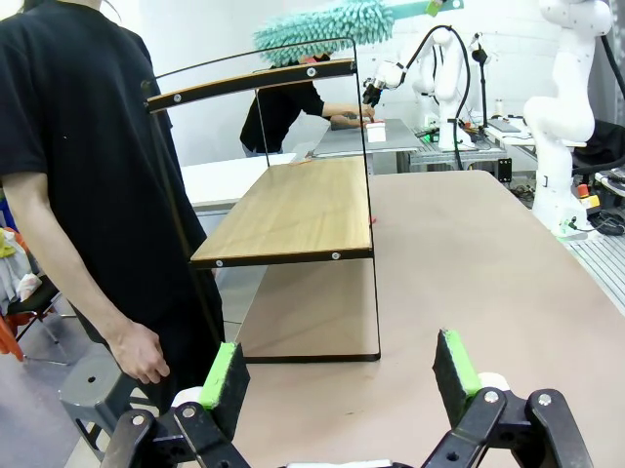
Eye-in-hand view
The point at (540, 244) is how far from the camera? Around 60.5 cm
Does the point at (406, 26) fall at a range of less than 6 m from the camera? Yes
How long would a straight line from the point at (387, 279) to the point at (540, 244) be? Around 33.5 cm
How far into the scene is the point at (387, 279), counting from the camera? Around 58.1 cm
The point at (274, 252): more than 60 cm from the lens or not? No
